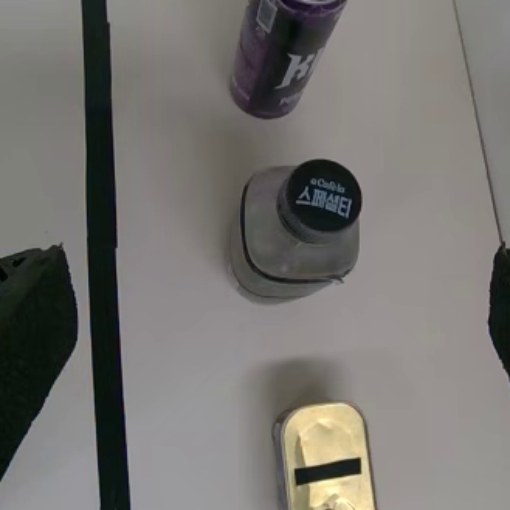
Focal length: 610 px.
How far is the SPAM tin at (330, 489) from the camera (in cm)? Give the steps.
Real size ≈ 5.6 cm
Endpoints: (283, 495), (372, 484)
Apparent size = √((372 - 283)² + (495 - 484)²) = 90 px
Depth = focal length × real size / apparent size = 610 × 5.6 / 90 = 38.0 cm
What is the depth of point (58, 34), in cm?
45.5
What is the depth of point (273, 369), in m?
0.430
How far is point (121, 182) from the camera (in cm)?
43.7
